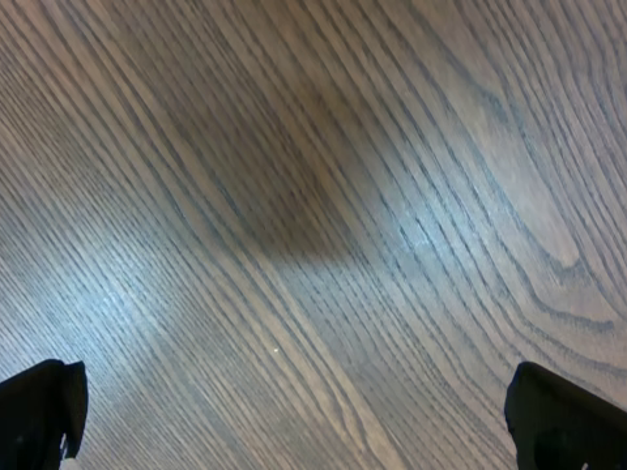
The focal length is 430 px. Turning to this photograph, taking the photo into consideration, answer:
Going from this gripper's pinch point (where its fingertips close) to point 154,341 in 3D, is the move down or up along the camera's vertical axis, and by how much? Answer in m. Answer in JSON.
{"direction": "down", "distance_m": 0.021}

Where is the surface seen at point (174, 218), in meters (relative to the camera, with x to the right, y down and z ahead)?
(-0.066, -0.008, 0.197)

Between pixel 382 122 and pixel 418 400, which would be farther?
pixel 418 400

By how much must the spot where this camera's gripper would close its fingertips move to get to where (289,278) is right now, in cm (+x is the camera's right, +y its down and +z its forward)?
(-0.4, -1.3, 11.2)

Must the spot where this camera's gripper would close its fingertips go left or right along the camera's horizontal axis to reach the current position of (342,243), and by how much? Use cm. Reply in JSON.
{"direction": "right", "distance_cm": 2.2}

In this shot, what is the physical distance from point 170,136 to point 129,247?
0.058m

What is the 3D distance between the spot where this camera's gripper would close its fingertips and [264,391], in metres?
0.138

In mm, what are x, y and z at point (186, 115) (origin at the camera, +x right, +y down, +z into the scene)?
(-57, -53, 186)

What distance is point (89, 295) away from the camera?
206mm

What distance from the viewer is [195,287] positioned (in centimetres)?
20.6

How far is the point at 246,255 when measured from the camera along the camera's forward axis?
0.666 ft

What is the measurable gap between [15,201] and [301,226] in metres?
0.139

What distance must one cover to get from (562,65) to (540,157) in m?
0.038

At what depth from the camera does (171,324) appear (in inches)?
8.31

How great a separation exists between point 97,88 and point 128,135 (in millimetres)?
24

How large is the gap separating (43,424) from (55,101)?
15.7 cm

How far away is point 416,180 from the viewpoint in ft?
0.645

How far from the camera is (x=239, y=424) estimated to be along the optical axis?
0.746ft

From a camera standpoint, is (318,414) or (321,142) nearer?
(321,142)

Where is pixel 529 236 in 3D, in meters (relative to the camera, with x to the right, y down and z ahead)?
(0.100, 0.001, 0.204)

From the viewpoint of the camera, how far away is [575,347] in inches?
8.64

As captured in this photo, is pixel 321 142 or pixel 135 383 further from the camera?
pixel 135 383

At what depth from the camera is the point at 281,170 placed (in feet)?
0.635

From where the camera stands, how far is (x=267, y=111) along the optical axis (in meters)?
0.187

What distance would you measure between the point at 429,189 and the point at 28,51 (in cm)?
18.9
